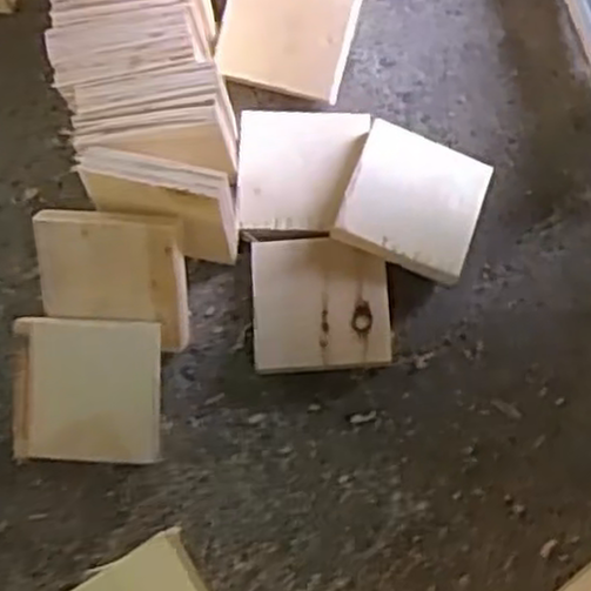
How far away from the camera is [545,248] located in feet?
1.604

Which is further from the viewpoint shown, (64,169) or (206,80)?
(64,169)

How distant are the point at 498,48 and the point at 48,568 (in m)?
0.392

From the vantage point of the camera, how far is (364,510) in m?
0.463

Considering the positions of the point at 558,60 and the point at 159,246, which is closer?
the point at 159,246

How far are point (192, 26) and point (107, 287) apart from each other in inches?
5.60

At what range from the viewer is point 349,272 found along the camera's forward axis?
0.478 metres

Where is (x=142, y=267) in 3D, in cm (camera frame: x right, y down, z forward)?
(-7.8, -1.4, 46.0)

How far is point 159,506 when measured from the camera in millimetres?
477

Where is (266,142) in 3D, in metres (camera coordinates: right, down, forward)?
(-0.016, -0.086, 0.501)

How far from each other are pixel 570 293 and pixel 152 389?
23.7 centimetres

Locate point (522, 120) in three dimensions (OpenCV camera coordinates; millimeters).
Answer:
(134, -104, 511)

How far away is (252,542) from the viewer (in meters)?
0.466

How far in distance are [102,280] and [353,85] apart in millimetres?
188

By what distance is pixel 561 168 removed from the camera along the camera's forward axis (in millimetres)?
503

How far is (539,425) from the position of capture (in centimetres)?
46.4

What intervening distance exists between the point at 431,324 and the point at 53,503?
0.751ft

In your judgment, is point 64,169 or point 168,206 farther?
point 64,169

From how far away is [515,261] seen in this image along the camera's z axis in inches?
19.25

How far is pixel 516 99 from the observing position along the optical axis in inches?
20.22

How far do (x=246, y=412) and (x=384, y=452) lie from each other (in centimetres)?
7.9
